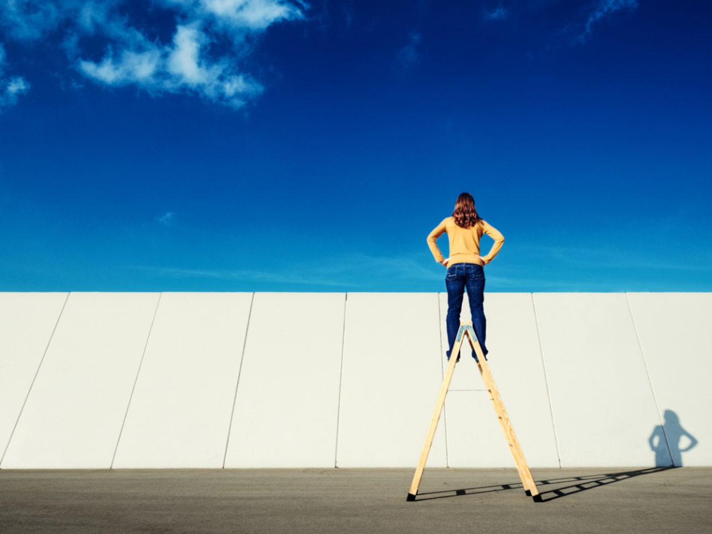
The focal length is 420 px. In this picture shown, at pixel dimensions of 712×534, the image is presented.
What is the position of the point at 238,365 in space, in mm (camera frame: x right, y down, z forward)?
(-1676, 1408, 5920)

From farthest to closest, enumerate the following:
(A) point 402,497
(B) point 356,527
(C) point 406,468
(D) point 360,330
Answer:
1. (D) point 360,330
2. (C) point 406,468
3. (A) point 402,497
4. (B) point 356,527

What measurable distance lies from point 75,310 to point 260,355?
9.97 ft

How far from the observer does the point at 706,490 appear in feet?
11.0

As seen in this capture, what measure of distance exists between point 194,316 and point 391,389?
3.11 meters

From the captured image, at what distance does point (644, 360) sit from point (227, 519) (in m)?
5.90

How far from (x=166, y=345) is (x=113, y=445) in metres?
1.42

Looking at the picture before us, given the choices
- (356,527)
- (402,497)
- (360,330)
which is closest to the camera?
(356,527)

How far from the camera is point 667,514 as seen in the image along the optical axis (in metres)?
2.43

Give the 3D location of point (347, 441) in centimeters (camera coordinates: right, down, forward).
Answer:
(-11, 228, 545)

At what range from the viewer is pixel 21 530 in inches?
83.5

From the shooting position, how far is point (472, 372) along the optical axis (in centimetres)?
592

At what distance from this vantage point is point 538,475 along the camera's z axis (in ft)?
14.6

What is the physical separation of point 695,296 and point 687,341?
2.54 feet

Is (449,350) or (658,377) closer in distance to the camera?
(449,350)

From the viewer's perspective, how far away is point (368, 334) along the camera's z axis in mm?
6130

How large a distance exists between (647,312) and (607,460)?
2236 mm

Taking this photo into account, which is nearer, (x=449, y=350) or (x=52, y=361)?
(x=449, y=350)

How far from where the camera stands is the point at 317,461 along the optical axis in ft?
17.4

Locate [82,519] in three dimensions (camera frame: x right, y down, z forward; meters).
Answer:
(-1.59, 1.47, 2.38)

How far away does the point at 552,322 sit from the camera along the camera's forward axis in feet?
20.2

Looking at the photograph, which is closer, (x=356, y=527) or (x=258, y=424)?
(x=356, y=527)

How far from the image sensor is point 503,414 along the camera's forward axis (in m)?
2.87
